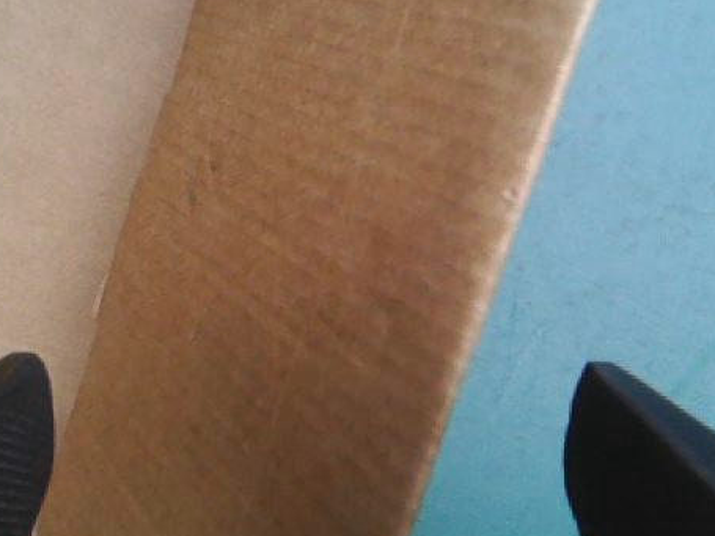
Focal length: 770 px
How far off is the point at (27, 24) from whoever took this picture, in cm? 20.5 centimeters.
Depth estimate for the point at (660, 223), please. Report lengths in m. 0.223 meters.
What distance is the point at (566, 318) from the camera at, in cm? 22.6 centimeters.
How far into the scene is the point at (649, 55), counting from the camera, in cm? 21.6 centimeters.
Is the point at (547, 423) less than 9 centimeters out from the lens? No.
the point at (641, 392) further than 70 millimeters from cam Yes.
